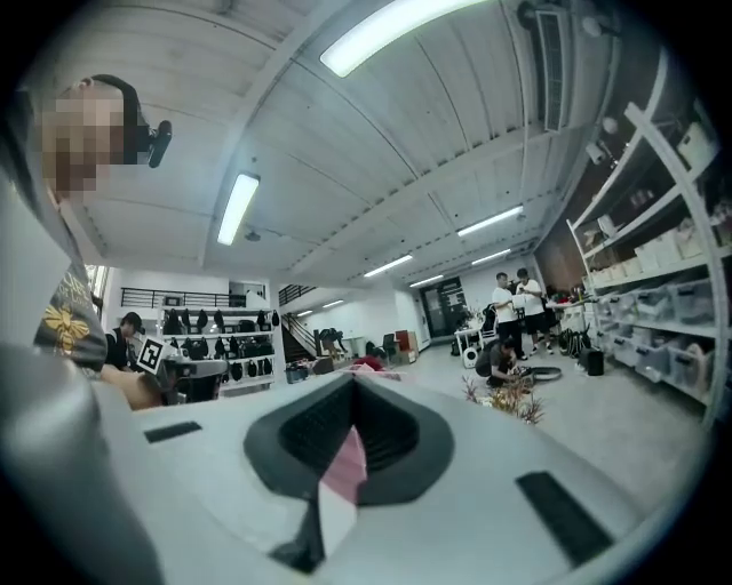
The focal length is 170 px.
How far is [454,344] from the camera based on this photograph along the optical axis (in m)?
4.290

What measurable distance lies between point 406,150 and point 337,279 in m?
3.731

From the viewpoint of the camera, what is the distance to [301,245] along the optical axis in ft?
9.552

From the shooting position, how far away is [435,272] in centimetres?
503.6

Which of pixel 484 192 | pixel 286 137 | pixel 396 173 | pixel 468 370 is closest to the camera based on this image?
pixel 286 137

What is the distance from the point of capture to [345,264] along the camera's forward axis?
4.092 m

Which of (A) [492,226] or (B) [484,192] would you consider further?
(A) [492,226]

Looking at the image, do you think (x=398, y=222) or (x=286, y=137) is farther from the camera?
(x=398, y=222)

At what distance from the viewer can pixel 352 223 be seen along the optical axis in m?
2.576

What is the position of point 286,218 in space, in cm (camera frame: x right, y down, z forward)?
(-99.1, -102.0, 219.1)

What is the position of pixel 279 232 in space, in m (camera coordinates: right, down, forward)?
(-1.201, -0.917, 2.440)

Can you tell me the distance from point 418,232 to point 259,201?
108.55 inches

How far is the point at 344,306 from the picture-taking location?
5.574m

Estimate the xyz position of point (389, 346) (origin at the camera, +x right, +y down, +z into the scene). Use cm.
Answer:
(91.8, 160.3, 489.1)

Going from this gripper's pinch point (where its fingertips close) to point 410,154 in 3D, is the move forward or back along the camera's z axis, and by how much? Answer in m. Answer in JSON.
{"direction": "forward", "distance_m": 1.421}

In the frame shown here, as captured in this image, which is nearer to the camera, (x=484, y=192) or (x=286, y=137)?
(x=286, y=137)

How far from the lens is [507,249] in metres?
3.835

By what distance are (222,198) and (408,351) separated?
5.216 m

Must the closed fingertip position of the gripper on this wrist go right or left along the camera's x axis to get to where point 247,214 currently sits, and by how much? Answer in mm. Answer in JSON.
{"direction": "left", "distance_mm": 1422}

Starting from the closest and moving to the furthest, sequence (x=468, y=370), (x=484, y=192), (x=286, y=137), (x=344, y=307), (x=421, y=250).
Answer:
(x=286, y=137), (x=484, y=192), (x=468, y=370), (x=421, y=250), (x=344, y=307)

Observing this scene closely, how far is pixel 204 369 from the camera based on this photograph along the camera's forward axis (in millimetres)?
250

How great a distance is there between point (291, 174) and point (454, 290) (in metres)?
5.233

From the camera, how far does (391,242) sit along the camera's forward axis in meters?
3.447

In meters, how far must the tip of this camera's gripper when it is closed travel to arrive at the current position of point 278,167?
2.013

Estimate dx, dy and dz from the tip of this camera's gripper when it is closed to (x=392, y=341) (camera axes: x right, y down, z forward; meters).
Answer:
(1.033, 1.393, 4.835)

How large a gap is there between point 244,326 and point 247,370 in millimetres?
740

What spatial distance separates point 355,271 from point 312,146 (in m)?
3.463
